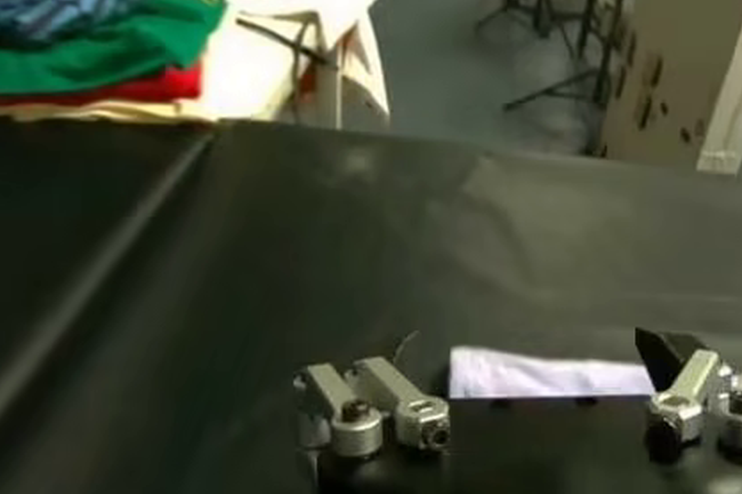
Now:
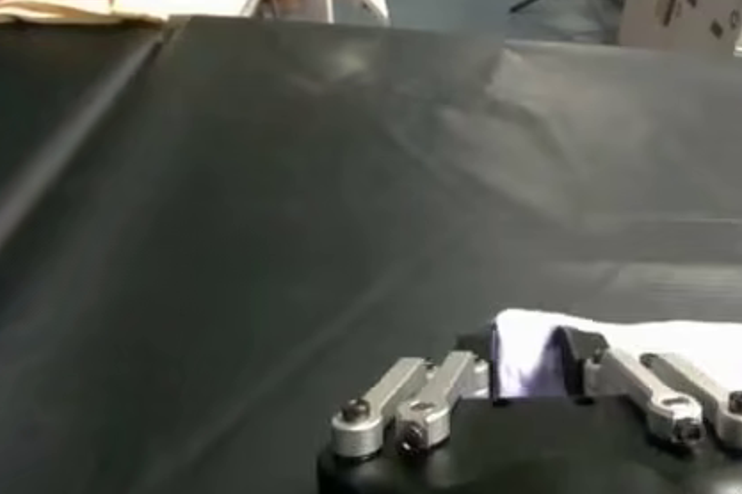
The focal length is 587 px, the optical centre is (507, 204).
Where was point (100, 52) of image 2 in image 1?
[165, 146]
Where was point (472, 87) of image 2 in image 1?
[452, 186]
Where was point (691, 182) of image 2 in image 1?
[617, 264]
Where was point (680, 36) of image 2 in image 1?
[653, 140]
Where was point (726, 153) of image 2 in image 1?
[648, 243]
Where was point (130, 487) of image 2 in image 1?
[191, 455]
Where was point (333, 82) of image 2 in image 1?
[343, 178]
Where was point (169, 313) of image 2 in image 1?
[218, 341]
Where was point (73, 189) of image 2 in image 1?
[147, 250]
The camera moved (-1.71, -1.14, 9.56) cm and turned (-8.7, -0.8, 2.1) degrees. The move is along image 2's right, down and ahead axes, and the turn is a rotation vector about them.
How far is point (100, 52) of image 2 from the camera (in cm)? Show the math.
Same point in image 1: (165, 146)
Lens distortion: small
Without the rotation = (165, 146) rotated by (8.7, 0.8, -2.1) degrees = (164, 68)
Shift in x = 164 - 100 = 64 px
Pixels from centre = 164 - 507 = -343 px
Depth = (focal length * move right - pixels from centre * move ahead) / shift = (587 * (-1.71) - (-343) * 9.56) / 64 = (-1003.77 - (-3279.08)) / 64 = 2275.31 / 64 = 35.6 cm
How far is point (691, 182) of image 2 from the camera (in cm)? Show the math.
Same point in image 1: (617, 264)
Lens distortion: small
Without the rotation = (617, 264) rotated by (8.7, 0.8, -2.1) degrees = (626, 170)
Shift in x = 626 - 691 = -65 px
Pixels from centre = 626 - 507 = 119 px
Depth = (focal length * move right - pixels from centre * move ahead) / shift = (587 * (-1.71) - 119 * 9.56) / (-65) = (-1003.77 - 1137.64) / (-65) = -2141.41 / (-65) = 32.9 cm
